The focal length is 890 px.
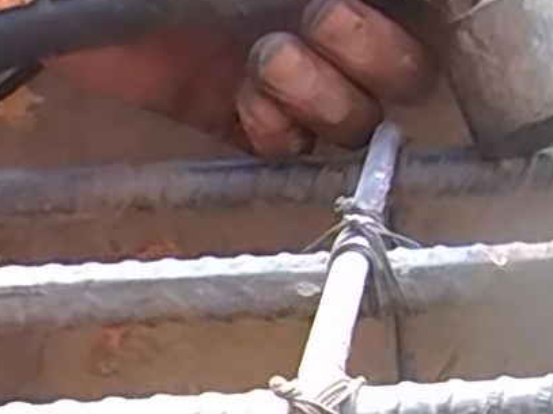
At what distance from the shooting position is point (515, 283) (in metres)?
0.188

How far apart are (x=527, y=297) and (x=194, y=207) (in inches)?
4.26

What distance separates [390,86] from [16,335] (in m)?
0.119

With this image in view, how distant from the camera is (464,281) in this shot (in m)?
0.187

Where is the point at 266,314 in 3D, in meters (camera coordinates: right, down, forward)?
(-0.002, 0.023, 0.192)

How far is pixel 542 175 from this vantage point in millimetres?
256

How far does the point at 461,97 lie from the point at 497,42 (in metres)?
0.020

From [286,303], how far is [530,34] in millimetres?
95

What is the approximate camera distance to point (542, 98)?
22.1 cm

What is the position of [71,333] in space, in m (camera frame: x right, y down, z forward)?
(-0.045, 0.028, 0.200)

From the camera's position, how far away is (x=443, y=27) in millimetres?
236

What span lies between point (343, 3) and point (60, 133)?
136 mm

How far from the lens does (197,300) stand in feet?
0.631

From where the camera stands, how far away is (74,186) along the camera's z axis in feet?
0.858

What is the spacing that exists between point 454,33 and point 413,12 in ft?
0.054

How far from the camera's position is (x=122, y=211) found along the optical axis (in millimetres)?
263

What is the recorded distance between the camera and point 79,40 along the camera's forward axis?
0.754 ft

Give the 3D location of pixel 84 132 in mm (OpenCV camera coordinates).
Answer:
(-67, -26, 320)
